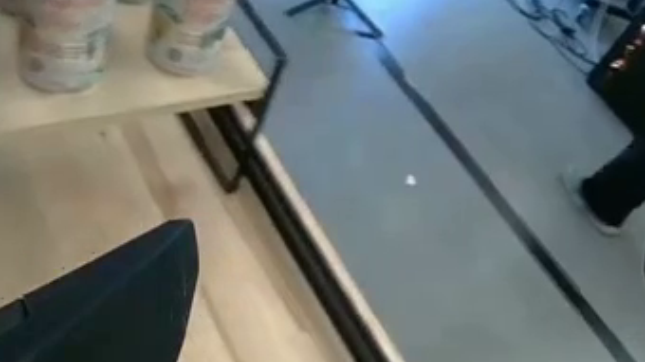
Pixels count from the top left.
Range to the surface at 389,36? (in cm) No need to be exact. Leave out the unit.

251

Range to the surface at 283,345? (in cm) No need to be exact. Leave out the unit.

54

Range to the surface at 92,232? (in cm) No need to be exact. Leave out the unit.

54

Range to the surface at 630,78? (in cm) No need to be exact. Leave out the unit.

267

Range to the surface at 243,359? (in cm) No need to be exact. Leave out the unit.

52

